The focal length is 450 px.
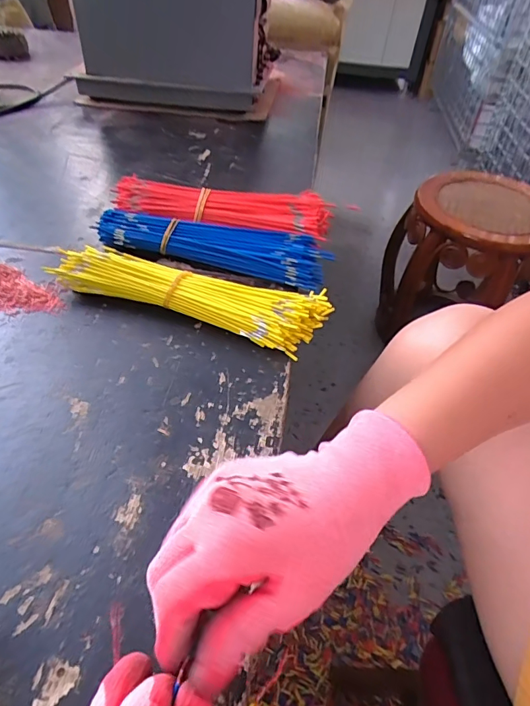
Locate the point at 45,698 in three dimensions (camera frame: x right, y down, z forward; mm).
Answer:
(-115, 181, 229)

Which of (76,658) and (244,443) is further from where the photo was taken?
(244,443)

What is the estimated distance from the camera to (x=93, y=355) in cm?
39.7

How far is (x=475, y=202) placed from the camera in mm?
979

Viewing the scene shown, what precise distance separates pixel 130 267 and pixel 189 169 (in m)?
0.275

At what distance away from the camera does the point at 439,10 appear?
215.6 cm

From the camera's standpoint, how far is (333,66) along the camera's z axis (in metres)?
1.168

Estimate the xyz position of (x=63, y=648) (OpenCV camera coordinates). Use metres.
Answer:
(-0.112, 0.165, 0.244)

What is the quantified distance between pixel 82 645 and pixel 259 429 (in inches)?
6.97

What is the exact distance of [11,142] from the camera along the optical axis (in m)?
0.697

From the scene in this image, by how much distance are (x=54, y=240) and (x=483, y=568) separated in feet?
1.822

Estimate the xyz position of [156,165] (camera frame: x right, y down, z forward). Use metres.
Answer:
(-0.159, -0.275, 0.659)

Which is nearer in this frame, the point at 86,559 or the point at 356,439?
the point at 356,439

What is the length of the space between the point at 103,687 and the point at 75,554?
0.104 meters

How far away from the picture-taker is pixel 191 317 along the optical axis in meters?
0.432

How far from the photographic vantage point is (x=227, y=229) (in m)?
0.508

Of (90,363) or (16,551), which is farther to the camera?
(90,363)

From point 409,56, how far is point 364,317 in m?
1.812

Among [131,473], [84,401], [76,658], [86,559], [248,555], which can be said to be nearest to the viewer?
[248,555]

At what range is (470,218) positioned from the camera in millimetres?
946

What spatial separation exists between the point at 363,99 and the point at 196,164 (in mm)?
2097

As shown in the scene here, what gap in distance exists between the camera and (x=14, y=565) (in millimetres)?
274

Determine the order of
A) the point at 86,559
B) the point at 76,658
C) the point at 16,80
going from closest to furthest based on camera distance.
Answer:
the point at 76,658 < the point at 86,559 < the point at 16,80
